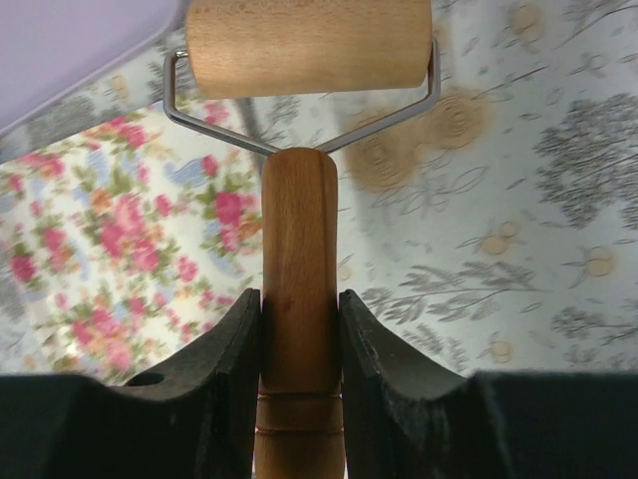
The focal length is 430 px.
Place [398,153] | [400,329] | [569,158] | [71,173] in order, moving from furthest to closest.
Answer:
1. [71,173]
2. [400,329]
3. [398,153]
4. [569,158]

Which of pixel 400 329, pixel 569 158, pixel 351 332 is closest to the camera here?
pixel 351 332

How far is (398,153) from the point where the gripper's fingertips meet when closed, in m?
0.119

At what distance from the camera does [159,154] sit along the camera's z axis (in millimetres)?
297

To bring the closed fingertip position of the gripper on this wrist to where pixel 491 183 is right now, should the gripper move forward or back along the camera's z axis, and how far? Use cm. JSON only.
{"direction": "forward", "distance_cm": 7.1}

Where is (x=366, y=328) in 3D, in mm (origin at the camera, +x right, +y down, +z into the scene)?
(11, 21, 104)

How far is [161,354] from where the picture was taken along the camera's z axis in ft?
1.174

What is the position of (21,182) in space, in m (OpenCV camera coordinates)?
(-0.268, -0.052, 0.375)

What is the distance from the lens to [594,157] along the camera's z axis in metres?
0.199

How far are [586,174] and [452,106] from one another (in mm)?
69

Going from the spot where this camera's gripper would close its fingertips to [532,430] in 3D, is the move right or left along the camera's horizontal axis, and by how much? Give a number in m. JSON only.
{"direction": "right", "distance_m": 0.022}

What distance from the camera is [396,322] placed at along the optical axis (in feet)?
0.866

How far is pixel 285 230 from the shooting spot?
145mm

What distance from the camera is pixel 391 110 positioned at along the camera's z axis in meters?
0.229

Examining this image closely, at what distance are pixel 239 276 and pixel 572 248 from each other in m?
0.200

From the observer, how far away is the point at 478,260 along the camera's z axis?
0.234 metres

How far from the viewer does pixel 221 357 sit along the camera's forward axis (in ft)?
0.280

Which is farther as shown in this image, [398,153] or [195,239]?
[195,239]

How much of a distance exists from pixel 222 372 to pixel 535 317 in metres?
0.202

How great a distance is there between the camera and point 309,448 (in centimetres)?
12.5

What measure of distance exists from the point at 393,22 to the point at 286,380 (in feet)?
0.431

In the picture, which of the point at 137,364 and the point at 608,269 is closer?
the point at 608,269

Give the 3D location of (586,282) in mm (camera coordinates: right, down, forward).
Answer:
(132, 21, 215)

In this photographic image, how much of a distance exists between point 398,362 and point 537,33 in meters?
0.179

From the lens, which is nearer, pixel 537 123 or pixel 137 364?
pixel 537 123

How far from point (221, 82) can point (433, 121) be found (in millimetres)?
109

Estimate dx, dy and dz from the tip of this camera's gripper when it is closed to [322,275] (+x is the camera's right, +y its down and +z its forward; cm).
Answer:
(0.7, -0.8, -0.8)
